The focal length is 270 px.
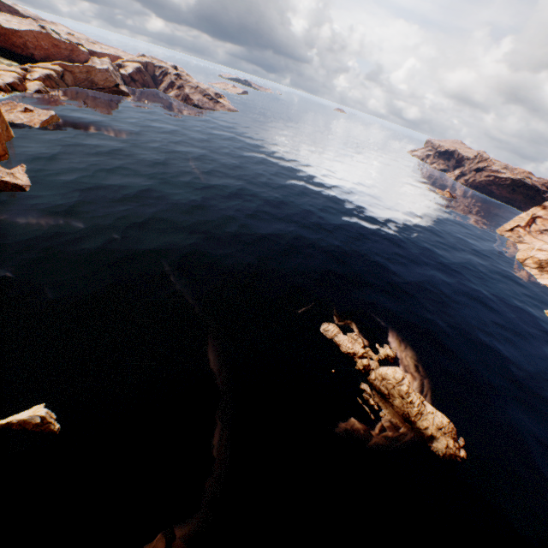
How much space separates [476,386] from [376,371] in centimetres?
1395

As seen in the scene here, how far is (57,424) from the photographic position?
63.4 feet

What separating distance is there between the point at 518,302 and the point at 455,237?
84.7 ft

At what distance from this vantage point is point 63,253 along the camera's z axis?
32156 mm

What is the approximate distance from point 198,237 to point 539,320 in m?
61.8

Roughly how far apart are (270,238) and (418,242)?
125 feet

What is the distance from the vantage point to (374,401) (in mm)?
27188

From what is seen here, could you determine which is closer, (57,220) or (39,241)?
(39,241)

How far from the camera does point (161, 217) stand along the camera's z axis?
143 feet

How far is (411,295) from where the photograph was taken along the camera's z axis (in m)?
45.0

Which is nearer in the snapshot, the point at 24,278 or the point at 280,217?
the point at 24,278

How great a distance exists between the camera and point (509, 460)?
26.4 meters

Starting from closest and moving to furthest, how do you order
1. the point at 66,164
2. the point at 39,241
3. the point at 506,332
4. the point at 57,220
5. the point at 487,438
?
the point at 487,438 → the point at 39,241 → the point at 57,220 → the point at 506,332 → the point at 66,164

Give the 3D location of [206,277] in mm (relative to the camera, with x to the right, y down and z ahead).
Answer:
(-8686, 498, 35406)

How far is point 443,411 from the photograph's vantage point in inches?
1135

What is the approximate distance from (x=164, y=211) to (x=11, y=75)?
71.7 m

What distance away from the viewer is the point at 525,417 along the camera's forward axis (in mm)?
31125

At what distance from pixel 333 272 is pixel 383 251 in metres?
17.3

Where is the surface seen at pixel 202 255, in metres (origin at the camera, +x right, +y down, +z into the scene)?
(-10.13, -2.61, 38.81)

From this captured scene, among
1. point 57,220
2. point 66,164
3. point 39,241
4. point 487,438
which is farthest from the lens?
point 66,164

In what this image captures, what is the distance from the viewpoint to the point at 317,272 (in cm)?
4306

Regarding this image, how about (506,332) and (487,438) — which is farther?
(506,332)

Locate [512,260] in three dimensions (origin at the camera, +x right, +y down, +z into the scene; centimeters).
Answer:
(6212, -346, 7138)
